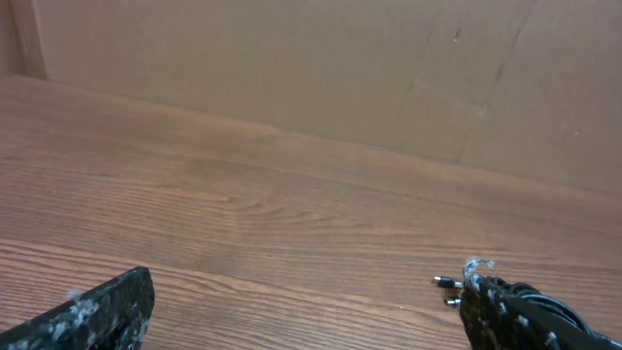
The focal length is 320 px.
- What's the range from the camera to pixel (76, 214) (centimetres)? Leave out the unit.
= 32.1
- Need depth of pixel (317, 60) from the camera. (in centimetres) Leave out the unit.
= 55.4
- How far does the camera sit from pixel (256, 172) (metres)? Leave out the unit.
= 0.455
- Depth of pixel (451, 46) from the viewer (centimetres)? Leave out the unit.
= 53.7
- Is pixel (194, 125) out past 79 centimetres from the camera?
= No
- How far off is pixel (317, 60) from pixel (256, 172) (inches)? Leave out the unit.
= 9.4
